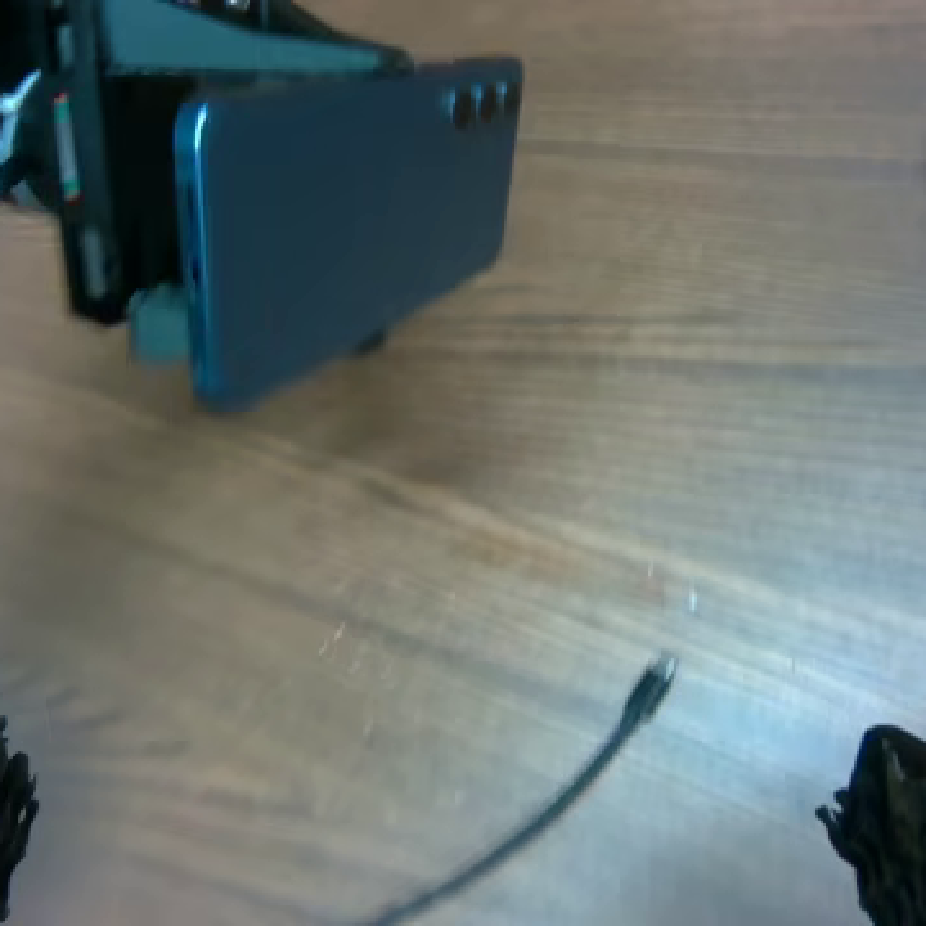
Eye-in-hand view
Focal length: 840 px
How far must the end effector travel sideways and vertically to aim directly at the phone at <343, 176> in centimetres? Answer in a sentence.
Move 2.8 centimetres to the left and 4.8 centimetres up to align with the phone at <343, 176>.

Question for the scene: gripper goes 20 centimetres ahead in its facing direction — is the phone at <343, 176> still beyond it? True or false?
False.

